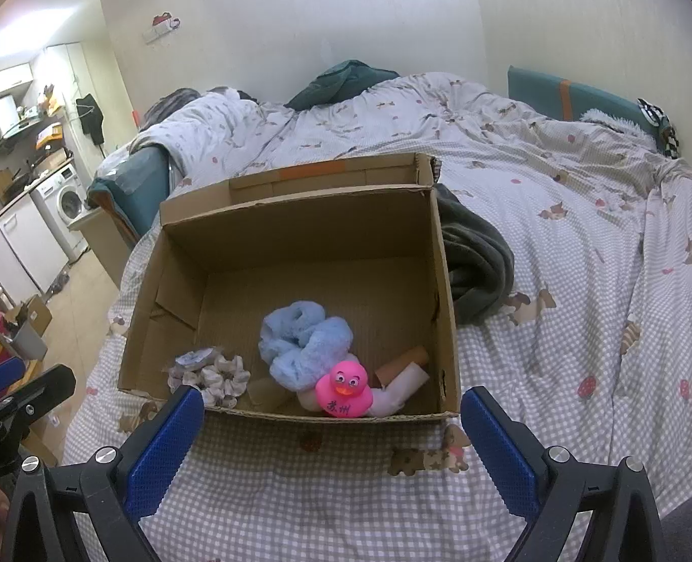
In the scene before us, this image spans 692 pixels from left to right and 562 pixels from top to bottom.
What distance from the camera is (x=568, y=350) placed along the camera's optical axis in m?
0.252

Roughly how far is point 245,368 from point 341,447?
0.439 ft

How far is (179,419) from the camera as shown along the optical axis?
82mm

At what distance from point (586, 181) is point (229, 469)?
739mm

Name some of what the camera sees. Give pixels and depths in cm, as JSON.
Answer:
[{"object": "white fabric roll", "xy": [400, 391], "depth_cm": 24.8}, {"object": "pale patterned scrunchie", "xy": [216, 380], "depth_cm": 27.2}, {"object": "fluffy blue scrunchie", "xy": [304, 343], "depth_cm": 27.6}, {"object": "brown cardboard tube", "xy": [405, 361], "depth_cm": 27.4}, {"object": "pink rubber duck", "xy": [345, 389], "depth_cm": 20.9}]

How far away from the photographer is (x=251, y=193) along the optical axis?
17.71 inches

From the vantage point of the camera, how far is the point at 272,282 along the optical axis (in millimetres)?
355

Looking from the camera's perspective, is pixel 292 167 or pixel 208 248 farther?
pixel 292 167

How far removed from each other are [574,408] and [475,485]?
0.367 ft

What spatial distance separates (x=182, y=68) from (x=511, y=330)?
1.902 meters

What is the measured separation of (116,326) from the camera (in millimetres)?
405

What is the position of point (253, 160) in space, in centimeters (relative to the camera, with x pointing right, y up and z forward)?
(-28.4, 38.0, 89.3)

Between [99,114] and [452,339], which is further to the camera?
[99,114]

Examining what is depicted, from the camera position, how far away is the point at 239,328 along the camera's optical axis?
13.12 inches

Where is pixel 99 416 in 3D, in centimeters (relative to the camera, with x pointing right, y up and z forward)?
(-31.3, -16.8, 27.4)

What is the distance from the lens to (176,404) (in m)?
0.086

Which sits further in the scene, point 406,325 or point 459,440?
point 406,325

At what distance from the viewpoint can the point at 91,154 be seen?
218.6cm
